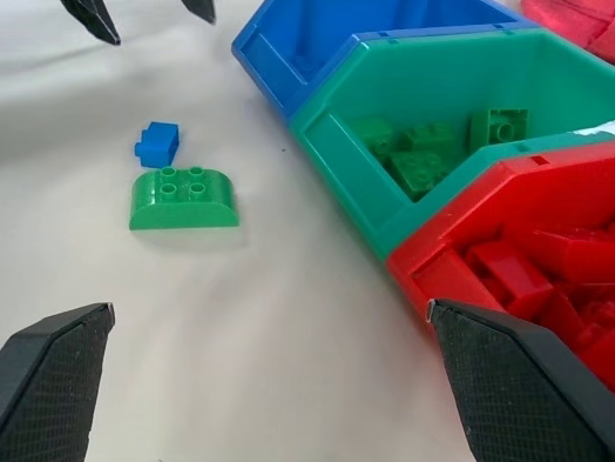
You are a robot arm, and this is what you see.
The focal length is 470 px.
- need width of the green block at (170, 196)
(Unit: cm)
= 3.4
- The green block at (170, 196), length end to end? (Unit: cm)
= 5.6
- How far is the small blue block at (155, 149) from me, looking through this camera? (Unit: cm)
= 28.9
